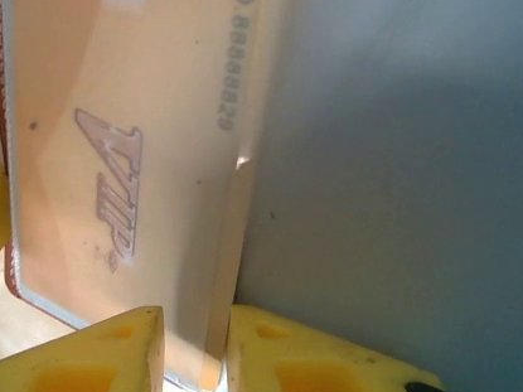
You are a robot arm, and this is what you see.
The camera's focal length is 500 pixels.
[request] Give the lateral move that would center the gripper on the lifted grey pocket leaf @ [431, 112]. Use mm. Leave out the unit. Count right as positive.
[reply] +32
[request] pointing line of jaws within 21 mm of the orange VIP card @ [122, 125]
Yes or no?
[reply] No
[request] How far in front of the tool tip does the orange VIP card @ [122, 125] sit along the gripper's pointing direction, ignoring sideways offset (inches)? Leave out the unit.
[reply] 0.6
